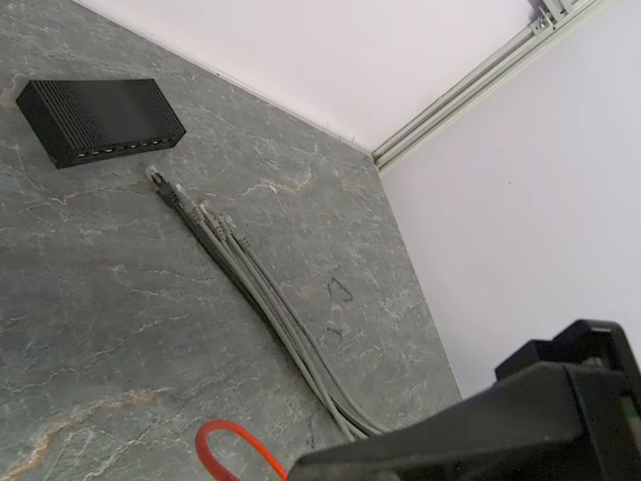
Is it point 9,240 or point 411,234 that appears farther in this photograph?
point 411,234

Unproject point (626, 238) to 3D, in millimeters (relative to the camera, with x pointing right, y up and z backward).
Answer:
(445, 3, -703)

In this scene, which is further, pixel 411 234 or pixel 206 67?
pixel 411 234

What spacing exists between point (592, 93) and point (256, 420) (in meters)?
0.688

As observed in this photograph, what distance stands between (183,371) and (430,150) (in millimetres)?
665

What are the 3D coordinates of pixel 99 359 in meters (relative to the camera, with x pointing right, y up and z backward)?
(-0.163, -0.082, -0.374)

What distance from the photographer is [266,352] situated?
501mm

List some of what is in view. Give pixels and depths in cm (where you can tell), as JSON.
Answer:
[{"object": "grey wires", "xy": [233, 260]}, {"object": "black switch", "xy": [100, 123], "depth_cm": 44.6}]

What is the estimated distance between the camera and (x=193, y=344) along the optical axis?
440 mm

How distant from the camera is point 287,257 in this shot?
1.967ft

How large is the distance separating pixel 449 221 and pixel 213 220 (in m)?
0.504

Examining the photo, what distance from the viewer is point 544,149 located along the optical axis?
0.799 m

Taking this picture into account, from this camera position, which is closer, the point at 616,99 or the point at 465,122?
the point at 616,99

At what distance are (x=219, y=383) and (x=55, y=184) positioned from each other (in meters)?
0.210

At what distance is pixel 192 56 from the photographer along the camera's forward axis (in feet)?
2.167

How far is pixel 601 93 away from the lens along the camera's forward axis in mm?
757

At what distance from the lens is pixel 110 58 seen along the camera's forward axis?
539 millimetres

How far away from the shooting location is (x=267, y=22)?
66.7cm
